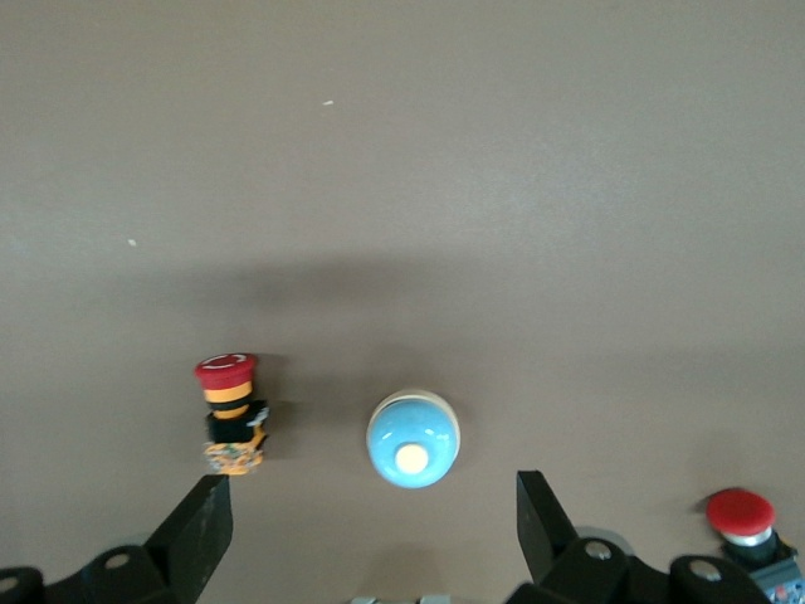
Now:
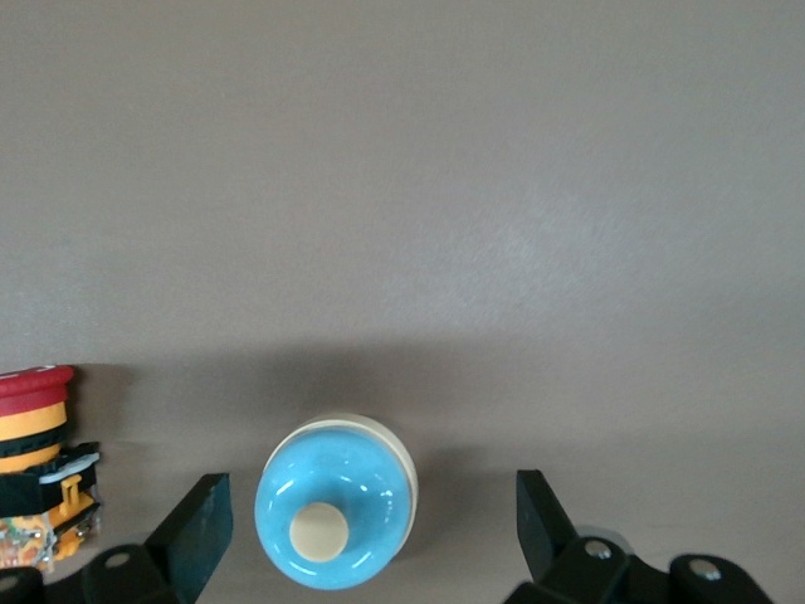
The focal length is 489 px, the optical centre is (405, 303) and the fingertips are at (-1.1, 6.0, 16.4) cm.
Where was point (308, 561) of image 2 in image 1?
[405, 473]
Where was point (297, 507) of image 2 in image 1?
[397, 445]
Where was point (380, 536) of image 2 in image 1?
[442, 460]
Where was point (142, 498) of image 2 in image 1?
[291, 432]
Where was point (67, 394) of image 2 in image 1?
[251, 375]
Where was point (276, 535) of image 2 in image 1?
[384, 458]
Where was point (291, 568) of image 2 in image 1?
[392, 476]
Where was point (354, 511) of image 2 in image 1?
[428, 448]
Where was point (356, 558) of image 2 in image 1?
[430, 471]
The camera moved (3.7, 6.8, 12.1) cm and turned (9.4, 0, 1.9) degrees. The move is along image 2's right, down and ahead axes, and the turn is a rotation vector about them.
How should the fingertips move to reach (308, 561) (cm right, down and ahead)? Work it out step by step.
In image 1: (405, 473)
Lens distortion: small
Without the rotation = (405, 473) rotated by (-9.4, 0, -1.9) degrees = (412, 569)
Shift in x = 412 − 308 = 104 px
Pixels from centre = 412 − 405 = 7 px
Depth = (focal length × move right − pixels from centre × move ahead) / shift = (489 × 3.7 − 7 × 12.1) / 104 = (1809.3 − 84.7) / 104 = 1724.6 / 104 = 16.6 cm
Right of the camera = (x − centre x) × depth / focal length = (308 − 405) × 16.6 / 489 = -3.3 cm
Down from the camera = (y − centre y) × depth / focal length = (561 − 303) × 16.6 / 489 = 8.8 cm
Offset = (right, down, depth) − fingertips = (-3.3, 8.8, 16.6) − (-1.1, 6.0, 16.4) = (-2.2, 2.8, 0.2) cm
Would closing now pinch that exact spot? no
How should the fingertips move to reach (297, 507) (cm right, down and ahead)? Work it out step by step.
In image 1: (397, 445)
Lens distortion: small
Without the rotation = (397, 445) rotated by (-9.4, 0, -1.9) degrees = (403, 537)
Shift in x = 403 − 297 = 106 px
Pixels from centre = 403 − 405 = -2 px
Depth = (focal length × move right − pixels from centre × move ahead) / shift = (489 × 3.7 − (-2) × 12.1) / 106 = (1809.3 − (-24.2)) / 106 = 1833.5 / 106 = 17.3 cm
Right of the camera = (x − centre x) × depth / focal length = (297 − 405) × 17.3 / 489 = -3.8 cm
Down from the camera = (y − centre y) × depth / focal length = (507 − 303) × 17.3 / 489 = 7.2 cm
Offset = (right, down, depth) − fingertips = (-3.8, 7.2, 17.3) − (-1.1, 6.0, 16.4) = (-2.7, 1.2, 0.9) cm
Would closing now pinch that exact spot? maybe
